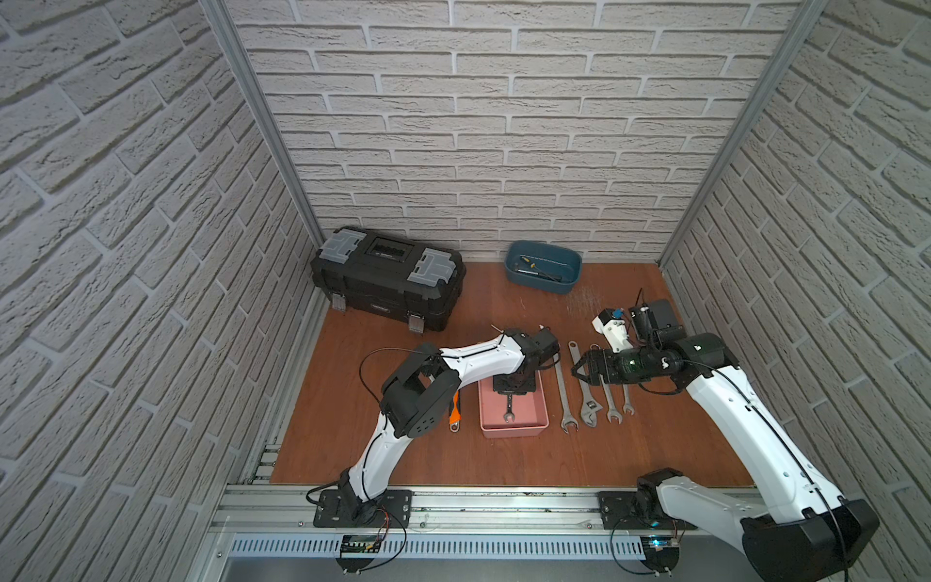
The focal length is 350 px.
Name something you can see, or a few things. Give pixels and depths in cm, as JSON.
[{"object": "teal plastic bin", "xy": [548, 266], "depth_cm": 121.4}, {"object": "screwdriver in teal bin", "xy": [534, 265], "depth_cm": 120.3}, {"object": "black plastic toolbox", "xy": [435, 278], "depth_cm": 93.8}]
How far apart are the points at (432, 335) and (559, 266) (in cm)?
50.1
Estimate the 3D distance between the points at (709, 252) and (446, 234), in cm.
80.4
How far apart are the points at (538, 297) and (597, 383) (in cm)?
50.4
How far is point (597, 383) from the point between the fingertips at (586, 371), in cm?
9.3
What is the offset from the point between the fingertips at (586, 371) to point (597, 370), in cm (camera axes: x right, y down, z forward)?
-0.9, -2.2, -9.2
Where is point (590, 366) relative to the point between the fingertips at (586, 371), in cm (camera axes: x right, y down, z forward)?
-2.1, -3.0, -9.0
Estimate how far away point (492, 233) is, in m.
1.186
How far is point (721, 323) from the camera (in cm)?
97.1
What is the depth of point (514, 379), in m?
0.773
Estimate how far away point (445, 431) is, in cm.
86.7
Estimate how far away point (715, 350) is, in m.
0.507
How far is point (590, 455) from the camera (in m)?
0.836
